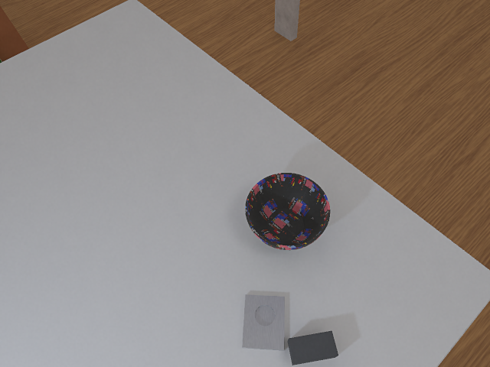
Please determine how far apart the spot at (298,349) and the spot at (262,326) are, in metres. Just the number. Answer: 0.066
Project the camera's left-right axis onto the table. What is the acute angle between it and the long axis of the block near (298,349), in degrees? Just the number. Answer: 9
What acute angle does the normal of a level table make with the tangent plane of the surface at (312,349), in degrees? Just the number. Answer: 90
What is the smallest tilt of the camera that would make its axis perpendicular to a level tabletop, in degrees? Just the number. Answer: 32
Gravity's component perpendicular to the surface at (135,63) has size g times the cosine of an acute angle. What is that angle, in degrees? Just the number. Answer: 0
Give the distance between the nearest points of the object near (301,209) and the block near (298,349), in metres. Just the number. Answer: 0.124
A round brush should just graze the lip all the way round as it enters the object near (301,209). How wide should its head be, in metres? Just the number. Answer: 0.132
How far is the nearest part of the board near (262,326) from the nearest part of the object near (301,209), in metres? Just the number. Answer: 0.074
